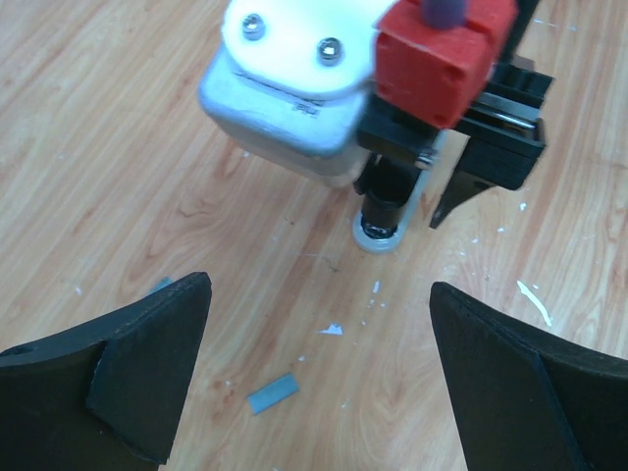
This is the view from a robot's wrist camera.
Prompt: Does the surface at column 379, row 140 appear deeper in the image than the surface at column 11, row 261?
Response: no

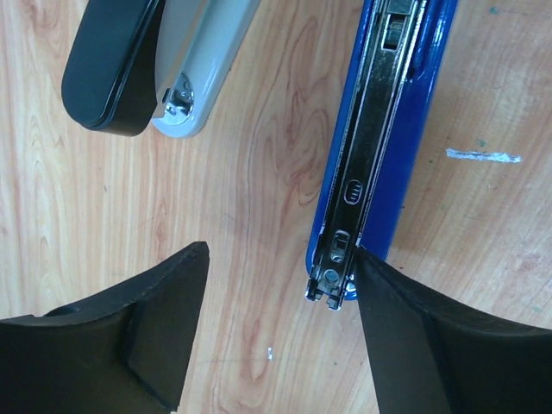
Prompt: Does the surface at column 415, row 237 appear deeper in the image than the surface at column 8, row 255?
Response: no

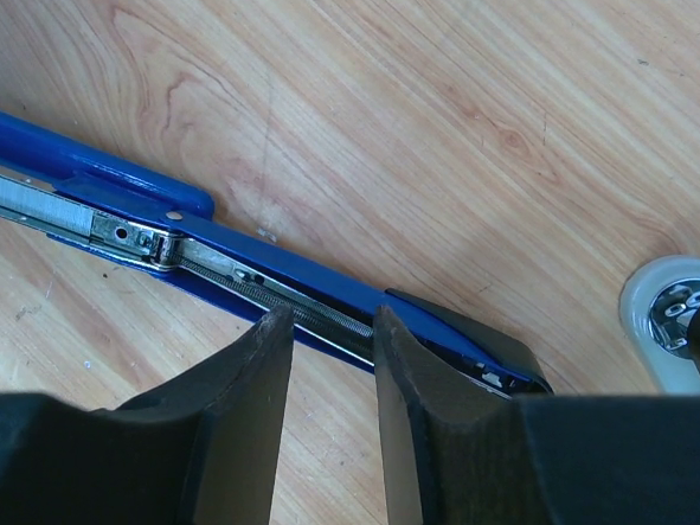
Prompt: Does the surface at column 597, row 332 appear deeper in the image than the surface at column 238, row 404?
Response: yes

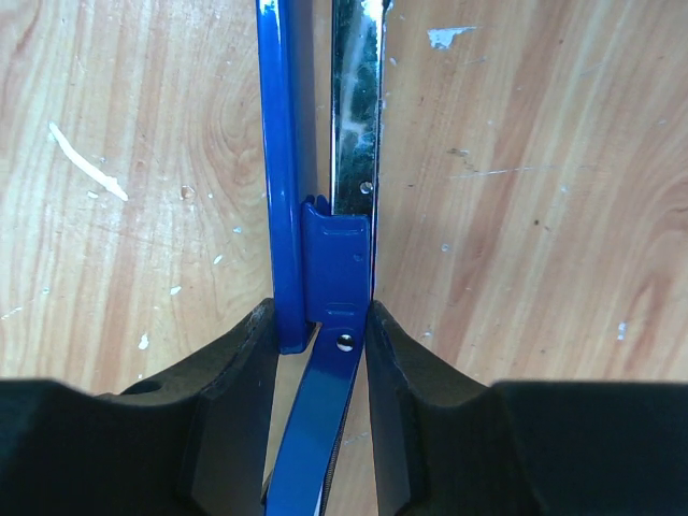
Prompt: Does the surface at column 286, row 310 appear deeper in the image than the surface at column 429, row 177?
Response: no

